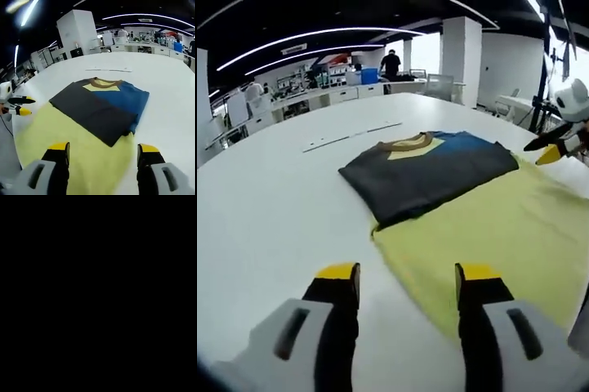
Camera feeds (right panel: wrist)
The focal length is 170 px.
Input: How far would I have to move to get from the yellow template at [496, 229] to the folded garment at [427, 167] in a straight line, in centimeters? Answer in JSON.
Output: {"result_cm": 15.3}
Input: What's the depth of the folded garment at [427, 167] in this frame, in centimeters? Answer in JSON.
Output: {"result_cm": 28.5}
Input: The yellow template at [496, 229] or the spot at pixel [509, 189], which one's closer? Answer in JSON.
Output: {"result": "yellow template at [496, 229]"}
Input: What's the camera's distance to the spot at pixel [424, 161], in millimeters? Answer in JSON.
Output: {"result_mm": 301}
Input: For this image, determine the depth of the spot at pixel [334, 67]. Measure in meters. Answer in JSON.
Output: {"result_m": 4.572}
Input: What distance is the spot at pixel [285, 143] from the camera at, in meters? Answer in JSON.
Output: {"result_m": 0.454}
